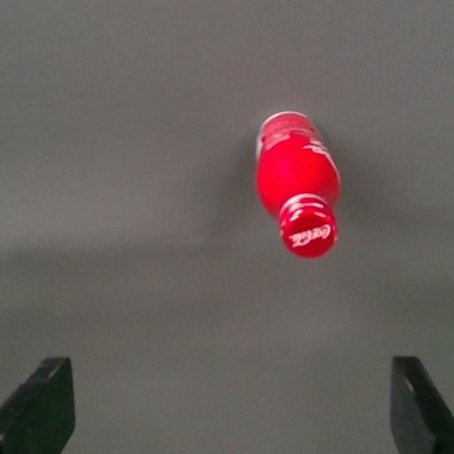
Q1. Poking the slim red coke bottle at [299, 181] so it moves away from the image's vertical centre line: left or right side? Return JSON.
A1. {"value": "left"}

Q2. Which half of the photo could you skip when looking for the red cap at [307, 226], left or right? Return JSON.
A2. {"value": "left"}

